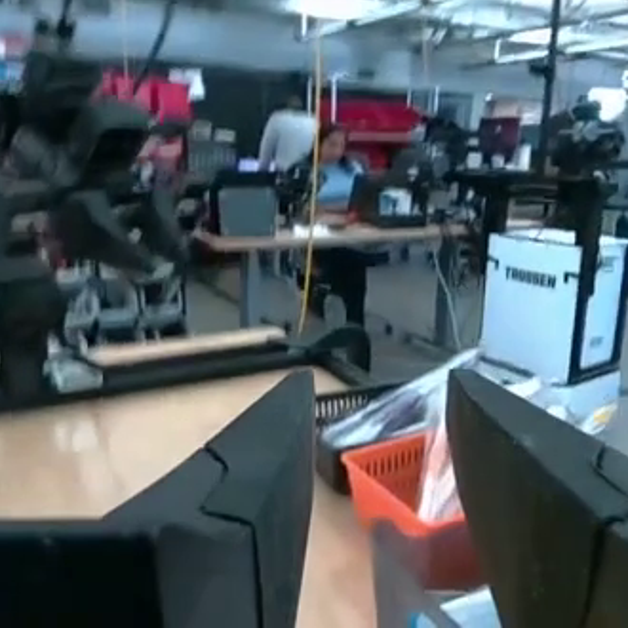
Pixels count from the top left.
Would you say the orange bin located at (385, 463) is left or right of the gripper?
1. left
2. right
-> 2. right
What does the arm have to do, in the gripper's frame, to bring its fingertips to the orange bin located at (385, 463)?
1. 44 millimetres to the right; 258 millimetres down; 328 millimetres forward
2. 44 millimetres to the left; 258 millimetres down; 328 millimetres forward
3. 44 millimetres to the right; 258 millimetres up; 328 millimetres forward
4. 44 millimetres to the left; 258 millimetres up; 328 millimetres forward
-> 1. 44 millimetres to the right; 258 millimetres down; 328 millimetres forward
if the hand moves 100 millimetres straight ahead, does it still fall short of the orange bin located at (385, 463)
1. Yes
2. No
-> 1. Yes
